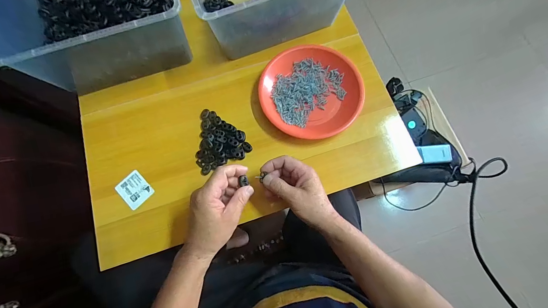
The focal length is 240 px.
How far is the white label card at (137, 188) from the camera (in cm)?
44.1
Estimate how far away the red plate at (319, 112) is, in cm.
46.6
